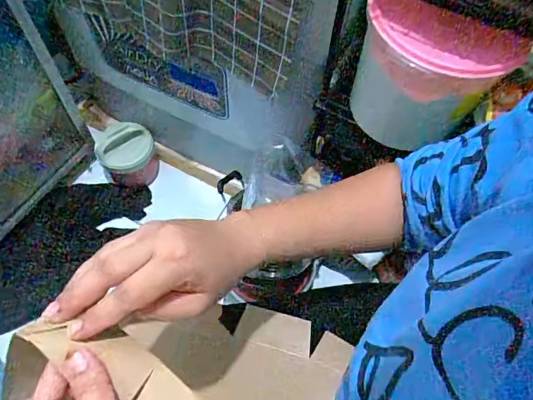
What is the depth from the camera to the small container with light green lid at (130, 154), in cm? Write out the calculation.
Edges: (95, 154), (157, 154)
Physical size across the view ≈ 15.9 cm
Size in pixels = 157 − 95 = 62 px
Focal length ≈ 430 px
Distance from the camera = focal length × physical size / size in pixels = 430 × 15.9 / 62 = 110.3 cm
